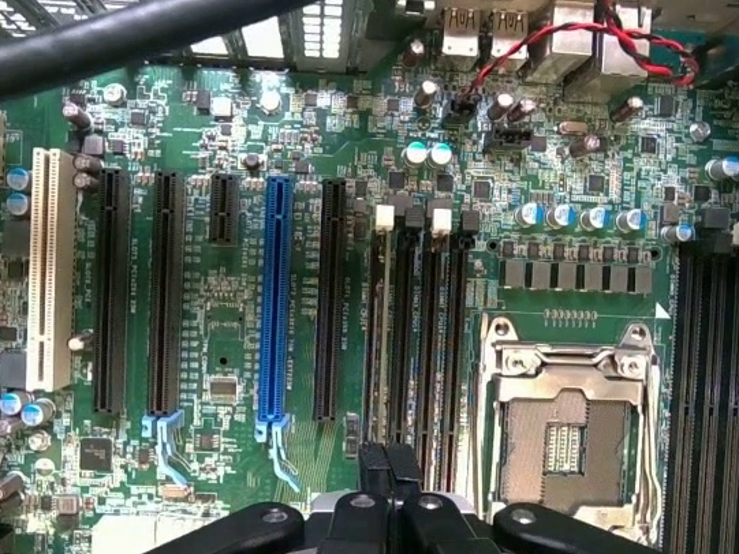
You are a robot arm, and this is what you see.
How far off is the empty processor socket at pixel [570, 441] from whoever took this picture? 21.4 centimetres
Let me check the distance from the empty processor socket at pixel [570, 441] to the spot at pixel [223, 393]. 13.8 centimetres
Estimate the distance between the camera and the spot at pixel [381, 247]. 20.7 centimetres
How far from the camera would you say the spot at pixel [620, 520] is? 21.4 centimetres
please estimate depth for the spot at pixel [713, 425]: 22.0 centimetres
